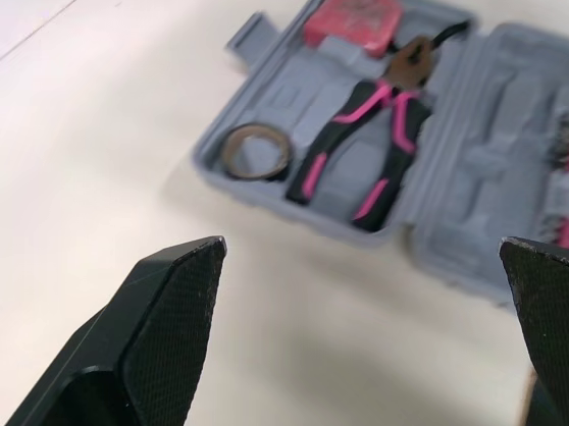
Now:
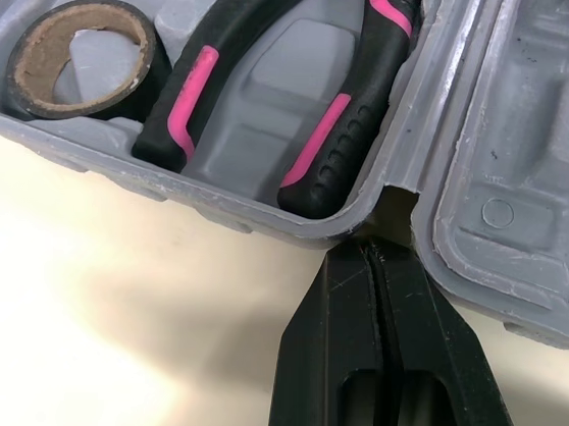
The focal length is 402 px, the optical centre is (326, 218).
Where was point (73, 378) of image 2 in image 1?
[143, 249]
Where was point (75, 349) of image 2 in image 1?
[145, 237]
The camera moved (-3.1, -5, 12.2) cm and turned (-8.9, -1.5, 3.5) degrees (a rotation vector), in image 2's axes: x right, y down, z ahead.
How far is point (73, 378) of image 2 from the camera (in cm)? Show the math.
Same point in image 1: (143, 249)
Lens distortion: small
With the camera's turn undone = (143, 249) rotated by (8.9, 1.5, -3.5) degrees = (156, 197)
Parallax in y = 197 - 378 = -181 px
Pixels from centre = 197 - 218 = -21 px
Depth = (focal length · move down - pixels from centre · move ahead) / parallax = (402 · (-5) - (-21) · 12.2) / (-181) = (-2010 - (-256.2)) / (-181) = -1753.8 / (-181) = 9.7 cm
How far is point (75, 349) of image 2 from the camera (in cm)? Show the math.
Same point in image 1: (145, 237)
Lens distortion: small
With the camera's turn undone = (145, 237) rotated by (8.9, 1.5, -3.5) degrees = (157, 185)
Parallax in y = 185 - 349 = -164 px
Pixels from centre = 185 - 218 = -33 px
Depth = (focal length · move down - pixels from centre · move ahead) / parallax = (402 · (-5) - (-33) · 12.2) / (-164) = (-2010 - (-402.6)) / (-164) = -1607.4 / (-164) = 9.8 cm
